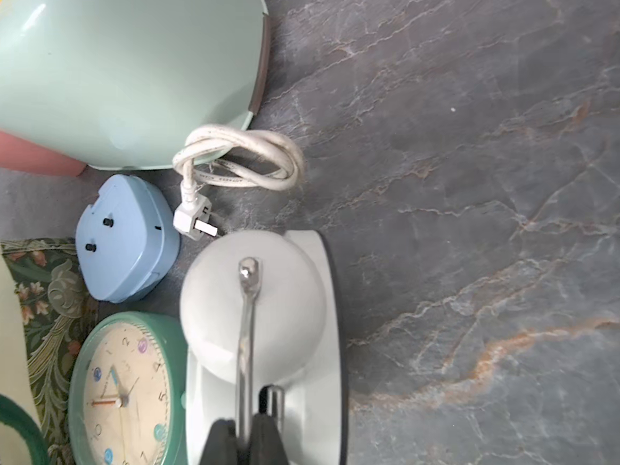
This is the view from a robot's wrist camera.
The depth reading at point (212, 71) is 0.214m.
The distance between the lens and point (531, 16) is 0.209m.
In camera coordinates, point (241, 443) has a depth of 0.081m.
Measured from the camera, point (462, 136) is 0.213m away.
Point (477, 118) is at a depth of 0.212m.
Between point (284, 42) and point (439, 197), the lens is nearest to point (439, 197).
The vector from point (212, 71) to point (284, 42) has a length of 0.083m.
